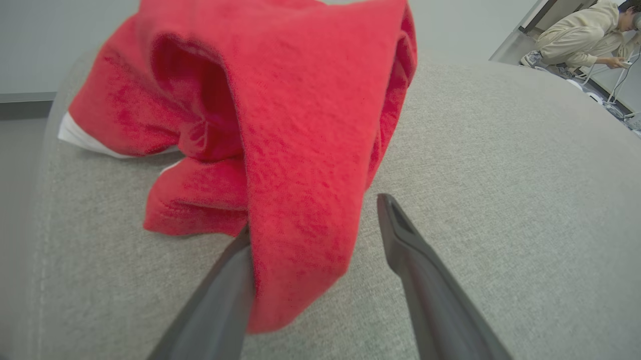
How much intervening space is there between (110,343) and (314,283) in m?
0.095

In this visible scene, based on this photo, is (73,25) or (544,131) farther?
(73,25)

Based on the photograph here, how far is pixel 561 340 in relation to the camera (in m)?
0.143

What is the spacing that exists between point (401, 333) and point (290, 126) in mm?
115

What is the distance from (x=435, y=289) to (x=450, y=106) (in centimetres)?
25.7

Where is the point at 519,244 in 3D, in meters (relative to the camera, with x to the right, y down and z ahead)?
(0.146, 0.048, 0.175)

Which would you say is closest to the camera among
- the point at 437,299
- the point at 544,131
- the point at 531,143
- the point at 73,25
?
the point at 437,299

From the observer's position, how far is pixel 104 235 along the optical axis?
0.123m

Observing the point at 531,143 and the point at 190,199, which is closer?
the point at 190,199

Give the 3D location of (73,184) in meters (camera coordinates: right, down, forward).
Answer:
(-0.145, 0.003, 0.140)

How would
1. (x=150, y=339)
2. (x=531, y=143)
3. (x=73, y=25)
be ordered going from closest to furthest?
(x=150, y=339), (x=531, y=143), (x=73, y=25)

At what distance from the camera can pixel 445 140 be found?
0.224m

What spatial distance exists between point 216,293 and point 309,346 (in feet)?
0.215

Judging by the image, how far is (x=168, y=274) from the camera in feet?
0.375

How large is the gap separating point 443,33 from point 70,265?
3.012 feet

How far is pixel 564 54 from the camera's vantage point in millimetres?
2127

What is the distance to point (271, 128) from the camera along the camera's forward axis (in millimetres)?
72

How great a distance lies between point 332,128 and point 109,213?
132mm

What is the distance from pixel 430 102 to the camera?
0.847 feet

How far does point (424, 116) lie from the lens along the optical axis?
0.238 m

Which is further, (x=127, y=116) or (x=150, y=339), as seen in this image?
(x=127, y=116)

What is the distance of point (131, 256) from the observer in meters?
0.118

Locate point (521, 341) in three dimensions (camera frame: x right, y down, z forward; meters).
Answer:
(0.116, 0.093, 0.134)
